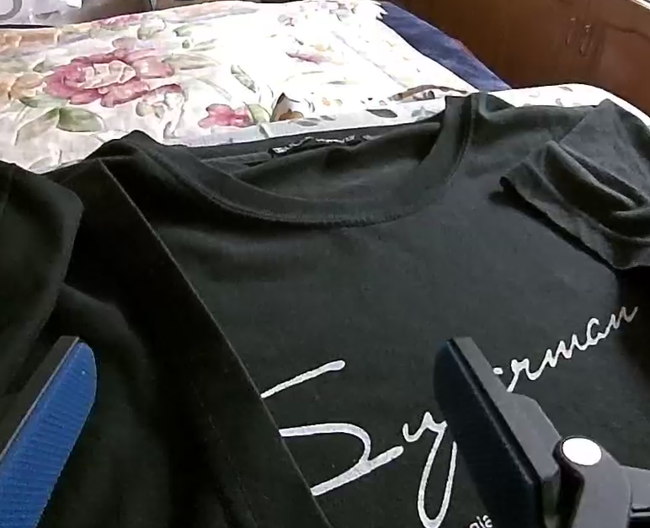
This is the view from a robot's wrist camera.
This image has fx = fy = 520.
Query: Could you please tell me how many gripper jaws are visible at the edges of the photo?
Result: Two jaws
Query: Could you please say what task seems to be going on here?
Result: A gripper seems to be folding or arranging a black T-shirt on a bed.
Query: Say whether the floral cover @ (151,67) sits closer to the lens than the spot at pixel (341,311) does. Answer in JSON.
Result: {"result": false}
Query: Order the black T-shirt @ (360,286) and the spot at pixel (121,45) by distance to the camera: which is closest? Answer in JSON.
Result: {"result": "black T-shirt @ (360,286)"}
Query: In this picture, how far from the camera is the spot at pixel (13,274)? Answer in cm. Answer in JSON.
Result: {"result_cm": 16.6}
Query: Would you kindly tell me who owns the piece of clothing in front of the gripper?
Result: I'm sorry, but I can't tell from the photo who owns it.
